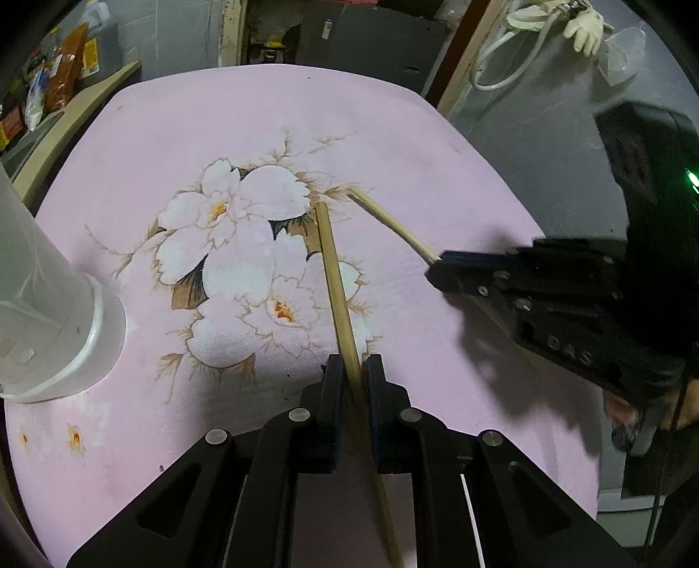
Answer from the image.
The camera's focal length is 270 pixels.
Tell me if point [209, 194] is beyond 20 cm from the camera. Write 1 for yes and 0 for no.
0

